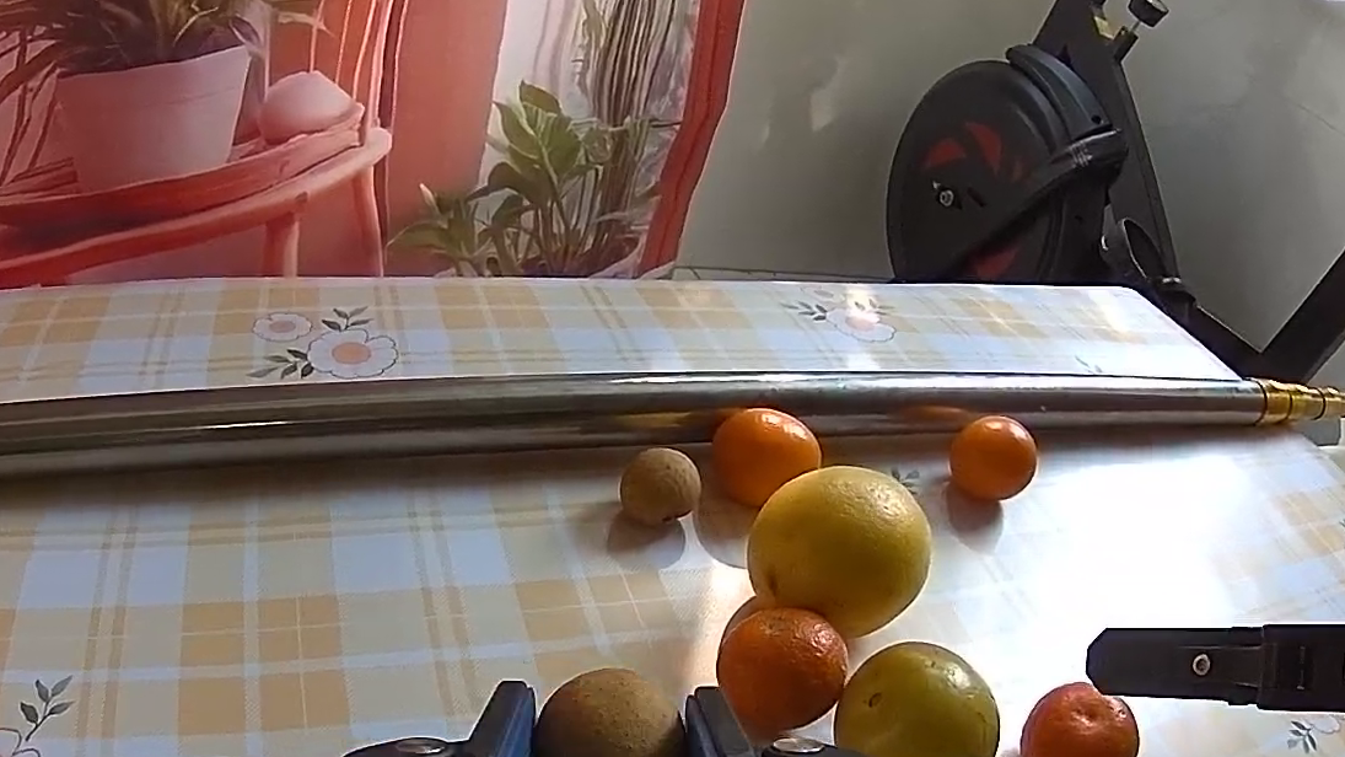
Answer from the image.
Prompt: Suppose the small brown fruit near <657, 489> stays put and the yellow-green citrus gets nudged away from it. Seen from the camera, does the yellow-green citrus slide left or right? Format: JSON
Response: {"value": "right"}

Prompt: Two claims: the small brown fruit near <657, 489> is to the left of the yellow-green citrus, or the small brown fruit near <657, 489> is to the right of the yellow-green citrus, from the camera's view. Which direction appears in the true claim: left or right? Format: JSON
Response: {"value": "left"}

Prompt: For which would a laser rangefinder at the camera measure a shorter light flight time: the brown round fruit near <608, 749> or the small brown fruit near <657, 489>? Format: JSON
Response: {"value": "the brown round fruit"}

